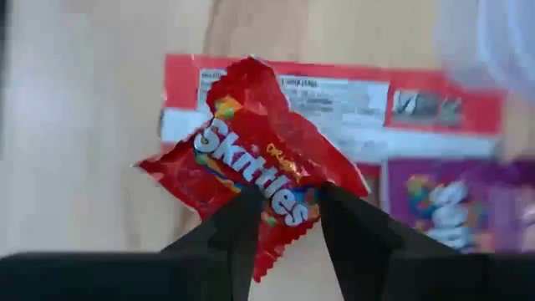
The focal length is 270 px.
- Am I supposed to move up or down in my camera frame to point at the long red packet @ (351, 99)?
- To point right at the long red packet @ (351, 99), the image-frame shift for the gripper is up.
- Would a move to the left bring the gripper in line with the purple packet @ (452, 201)? True or false?
- false
- Work out how far left or right the long red packet @ (351, 99) is from the claw.
- The TCP must translate sideways to align with the long red packet @ (351, 99), by 1 inch right.
